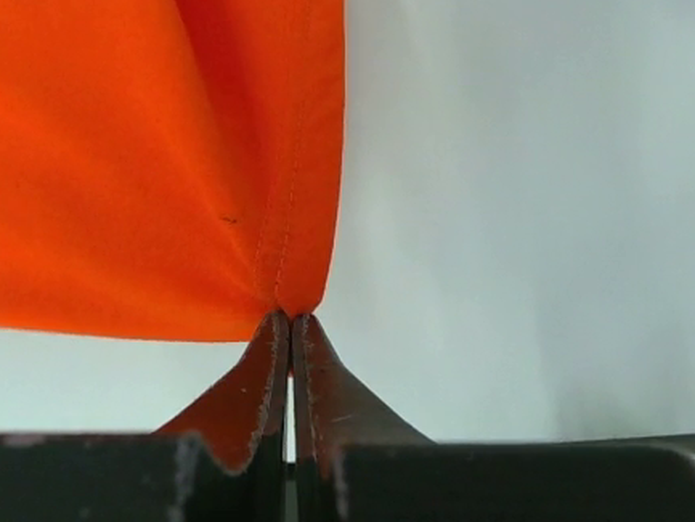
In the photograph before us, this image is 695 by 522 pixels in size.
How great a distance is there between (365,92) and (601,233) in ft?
0.417

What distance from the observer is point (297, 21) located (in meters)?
0.264

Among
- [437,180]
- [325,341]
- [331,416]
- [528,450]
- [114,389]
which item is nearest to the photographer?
[528,450]

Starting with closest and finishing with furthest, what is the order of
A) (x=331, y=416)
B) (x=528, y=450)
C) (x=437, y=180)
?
(x=528, y=450) → (x=331, y=416) → (x=437, y=180)

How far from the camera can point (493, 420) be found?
1.086 ft

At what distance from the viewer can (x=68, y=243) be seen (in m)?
0.284

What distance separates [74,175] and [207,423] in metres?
0.233

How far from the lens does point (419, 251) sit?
31.2 cm

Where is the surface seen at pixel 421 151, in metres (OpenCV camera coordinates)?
(0.034, -0.051, 0.299)

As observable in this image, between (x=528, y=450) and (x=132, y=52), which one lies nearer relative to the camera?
(x=528, y=450)

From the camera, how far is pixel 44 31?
0.888 ft

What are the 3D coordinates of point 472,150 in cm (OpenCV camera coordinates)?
(5.7, -5.1, 29.6)

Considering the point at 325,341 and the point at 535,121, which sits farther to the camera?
the point at 535,121

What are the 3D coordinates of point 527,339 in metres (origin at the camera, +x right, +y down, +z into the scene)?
(0.088, 0.039, 0.317)

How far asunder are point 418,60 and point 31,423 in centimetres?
31.3

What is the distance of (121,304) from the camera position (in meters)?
0.285

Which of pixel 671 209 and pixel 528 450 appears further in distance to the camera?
pixel 671 209

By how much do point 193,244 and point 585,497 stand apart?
0.826 ft

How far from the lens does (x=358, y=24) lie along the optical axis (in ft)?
0.942

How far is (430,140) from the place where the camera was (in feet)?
0.974

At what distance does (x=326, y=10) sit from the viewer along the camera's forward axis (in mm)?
266

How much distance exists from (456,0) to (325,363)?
8.71 inches

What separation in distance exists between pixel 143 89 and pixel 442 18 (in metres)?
0.136
